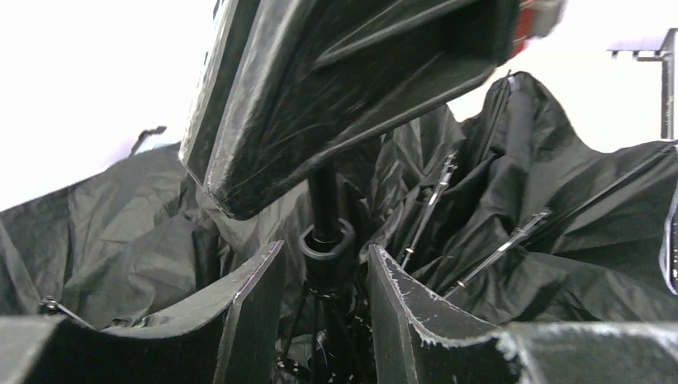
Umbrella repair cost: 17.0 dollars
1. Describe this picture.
A close-up shows a gripper's two dark fingers near the shaft of a crumpled black umbrella, with a blurry dark object above and a pale background.
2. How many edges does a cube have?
A cube has 12 edges.
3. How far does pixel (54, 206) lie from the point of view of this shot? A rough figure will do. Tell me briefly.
I'd estimate 31 cm.
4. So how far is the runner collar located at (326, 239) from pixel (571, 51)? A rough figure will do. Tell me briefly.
About 74 cm.
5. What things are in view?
An open black umbrella with its shaft and metal ribs, two dark gripper fingers, and a large dark object at the top are in view.
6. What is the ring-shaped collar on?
The collar is on the thin black shaft in the middle of the umbrella.
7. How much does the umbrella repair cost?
The umbrella repair costs 17.0 dollars.
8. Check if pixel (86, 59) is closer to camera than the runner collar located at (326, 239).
No.
